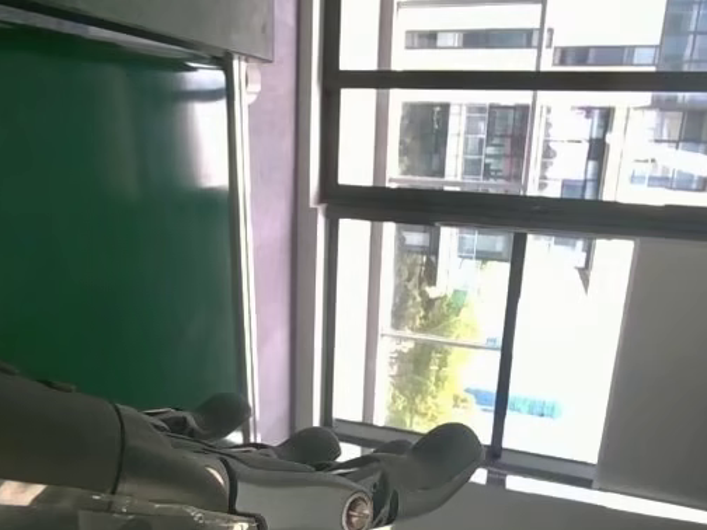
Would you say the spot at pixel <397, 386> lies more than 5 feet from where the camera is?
Yes
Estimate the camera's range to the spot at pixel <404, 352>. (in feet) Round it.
Approximately 10 feet.
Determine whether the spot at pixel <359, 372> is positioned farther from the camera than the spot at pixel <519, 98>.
Yes
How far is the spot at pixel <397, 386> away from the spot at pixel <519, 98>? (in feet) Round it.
They're about 5 feet apart.
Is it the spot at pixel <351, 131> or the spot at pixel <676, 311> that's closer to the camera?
The spot at pixel <676, 311> is closer to the camera.
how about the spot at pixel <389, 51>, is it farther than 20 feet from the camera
No
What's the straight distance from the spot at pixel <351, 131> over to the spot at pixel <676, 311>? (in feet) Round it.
5 feet
